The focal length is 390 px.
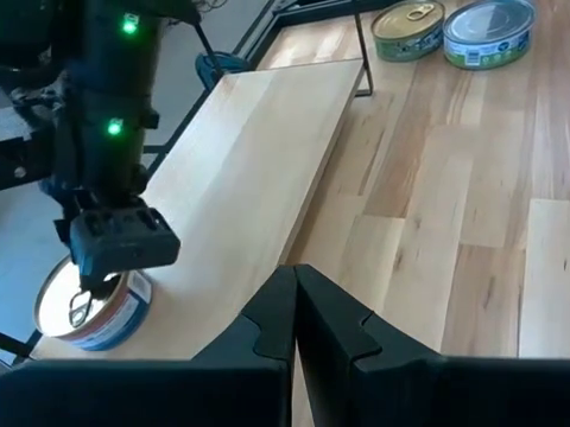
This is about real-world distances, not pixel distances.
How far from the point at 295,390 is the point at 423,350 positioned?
0.776ft

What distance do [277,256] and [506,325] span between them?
16.2cm

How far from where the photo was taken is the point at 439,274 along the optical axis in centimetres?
29.3

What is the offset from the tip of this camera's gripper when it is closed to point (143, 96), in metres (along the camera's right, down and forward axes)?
(-0.090, -0.091, 0.120)

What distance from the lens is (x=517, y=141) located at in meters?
0.345

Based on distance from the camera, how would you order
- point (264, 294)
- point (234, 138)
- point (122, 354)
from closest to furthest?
1. point (264, 294)
2. point (122, 354)
3. point (234, 138)

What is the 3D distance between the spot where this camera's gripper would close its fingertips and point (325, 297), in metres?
0.027

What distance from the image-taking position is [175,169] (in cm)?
42.8

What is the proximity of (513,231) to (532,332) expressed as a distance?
78mm

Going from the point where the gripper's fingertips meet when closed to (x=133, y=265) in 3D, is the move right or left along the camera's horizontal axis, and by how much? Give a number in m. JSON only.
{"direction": "left", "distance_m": 0.090}

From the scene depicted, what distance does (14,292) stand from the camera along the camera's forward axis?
1855 millimetres

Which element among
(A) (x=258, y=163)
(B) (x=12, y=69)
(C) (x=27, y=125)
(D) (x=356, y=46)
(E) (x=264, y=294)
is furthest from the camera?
(D) (x=356, y=46)

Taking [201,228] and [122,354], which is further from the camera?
[201,228]

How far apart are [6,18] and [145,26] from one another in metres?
0.065

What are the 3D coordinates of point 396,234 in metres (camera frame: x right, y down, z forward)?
(0.092, 0.017, 0.328)

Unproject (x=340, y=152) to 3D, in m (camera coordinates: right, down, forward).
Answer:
(0.058, -0.065, 0.414)

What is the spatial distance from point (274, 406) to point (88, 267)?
0.197m

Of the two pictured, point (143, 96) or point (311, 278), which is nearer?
point (311, 278)

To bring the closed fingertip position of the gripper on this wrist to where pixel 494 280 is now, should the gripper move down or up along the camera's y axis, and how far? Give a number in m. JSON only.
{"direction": "down", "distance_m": 0.027}

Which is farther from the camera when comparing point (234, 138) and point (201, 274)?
point (234, 138)

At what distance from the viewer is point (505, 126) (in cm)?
36.0

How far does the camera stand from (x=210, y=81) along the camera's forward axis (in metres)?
0.603

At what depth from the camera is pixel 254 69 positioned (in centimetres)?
60.2

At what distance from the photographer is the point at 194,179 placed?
0.404 meters

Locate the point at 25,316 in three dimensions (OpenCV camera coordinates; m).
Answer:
(-1.214, 0.480, 1.712)

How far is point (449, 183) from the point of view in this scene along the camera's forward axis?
0.342 meters

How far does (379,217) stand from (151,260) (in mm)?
205
